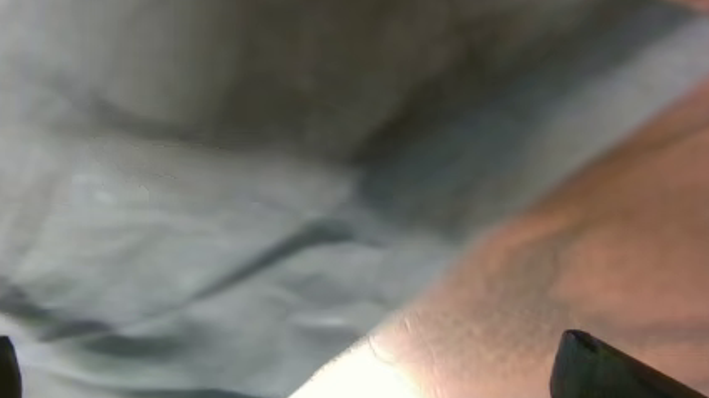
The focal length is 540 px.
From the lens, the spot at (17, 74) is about 6.9 in away.
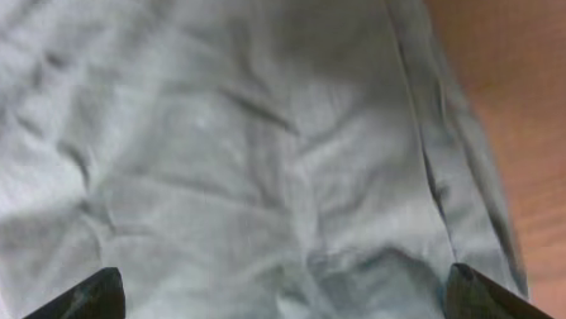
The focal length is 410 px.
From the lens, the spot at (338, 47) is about 7.7 in away.
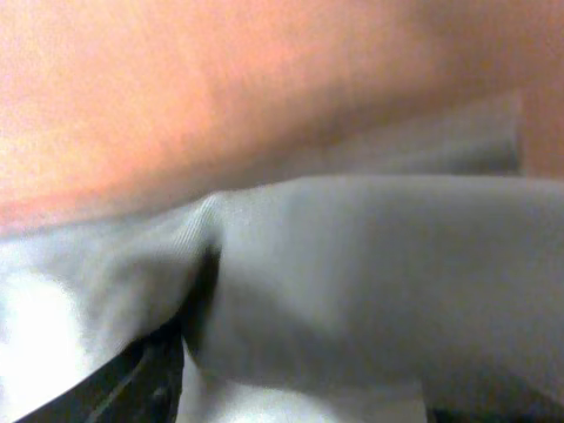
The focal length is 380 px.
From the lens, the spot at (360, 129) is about 5.0 in away.
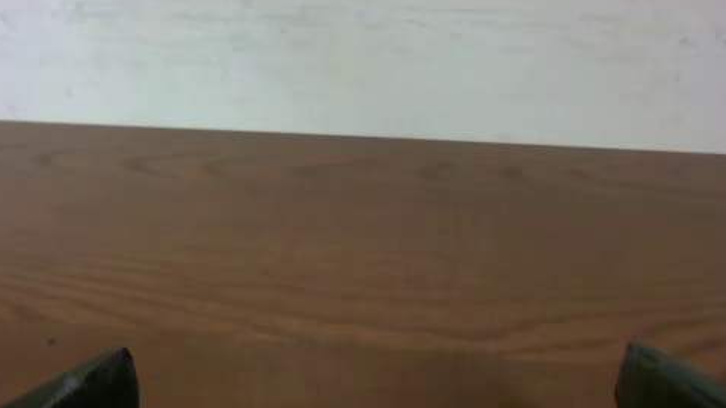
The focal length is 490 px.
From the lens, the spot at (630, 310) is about 13.6 in away.
